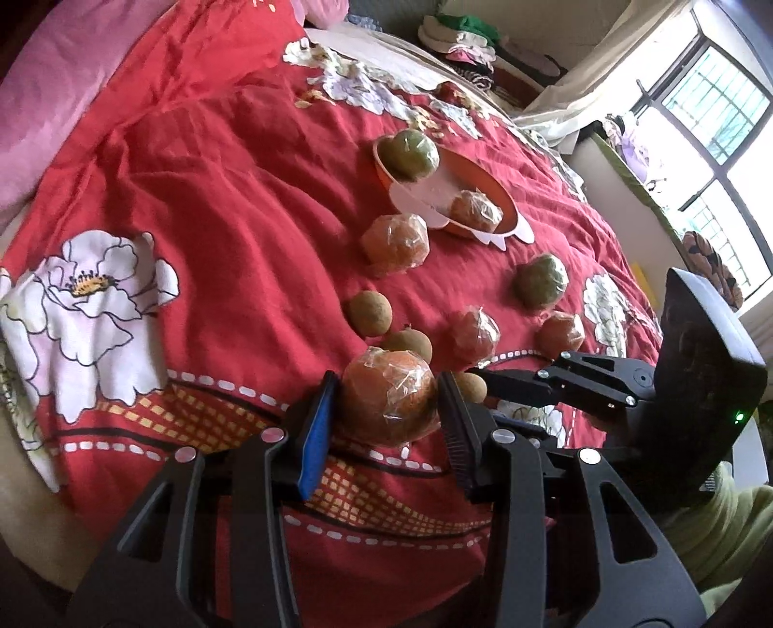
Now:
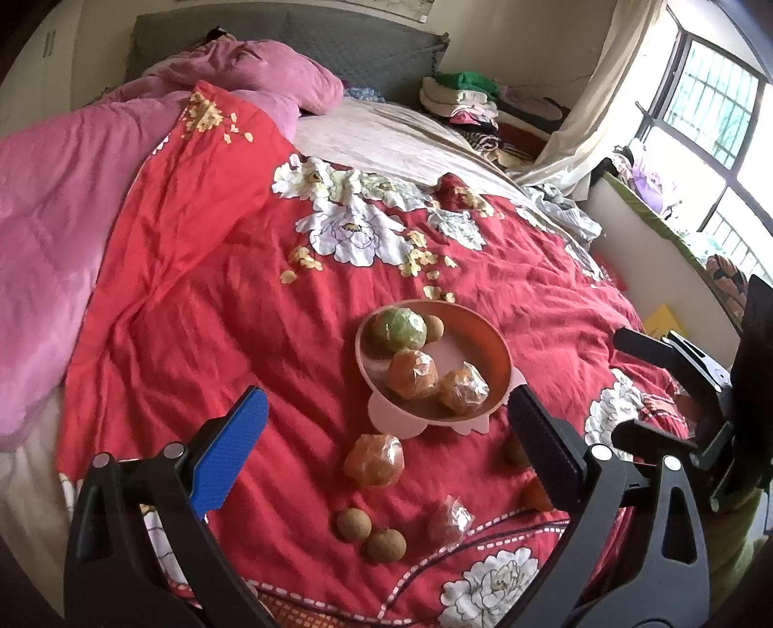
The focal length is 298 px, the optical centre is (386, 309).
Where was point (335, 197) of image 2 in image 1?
[342, 73]
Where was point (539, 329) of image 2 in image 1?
[534, 205]
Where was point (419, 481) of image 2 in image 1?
[438, 283]
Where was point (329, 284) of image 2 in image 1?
[342, 114]
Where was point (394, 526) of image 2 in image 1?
[415, 327]
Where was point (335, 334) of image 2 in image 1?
[351, 140]
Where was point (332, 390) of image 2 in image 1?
[346, 181]
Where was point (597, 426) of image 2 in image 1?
[593, 301]
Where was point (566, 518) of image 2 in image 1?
hidden
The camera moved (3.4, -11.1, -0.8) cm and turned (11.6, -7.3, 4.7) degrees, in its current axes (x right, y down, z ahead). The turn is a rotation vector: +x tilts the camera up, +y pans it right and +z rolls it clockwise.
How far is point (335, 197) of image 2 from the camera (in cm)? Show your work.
In image 1: (342, 73)
Lens distortion: too large to triangulate
Depth ≈ 43.2 cm
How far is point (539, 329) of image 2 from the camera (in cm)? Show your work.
In image 1: (534, 205)
Lens distortion: too large to triangulate
Depth ≈ 34.5 cm
